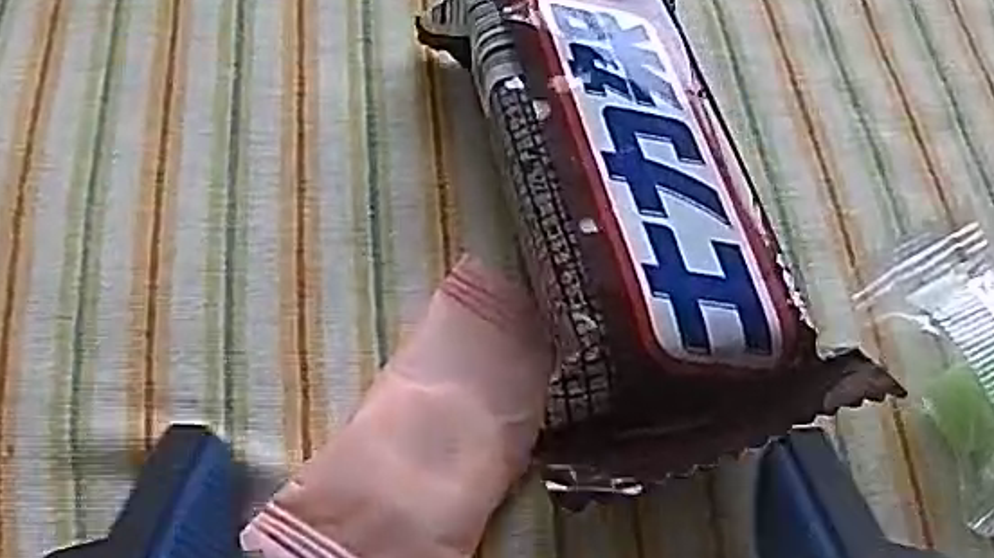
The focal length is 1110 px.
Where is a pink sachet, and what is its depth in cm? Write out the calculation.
Pixel: (373, 530)
Edge pixels: (361, 401), (497, 503)
Size in the image = √((497 − 361)² + (503 − 401)²) = 170 px
Actual size ≈ 1.9 cm
Depth = focal length × actual size ÷ size in the image = 1110 × 1.9 ÷ 170 = 12.4 cm
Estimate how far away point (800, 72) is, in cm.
16.8
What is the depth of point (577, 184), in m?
0.128
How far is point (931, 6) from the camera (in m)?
0.181
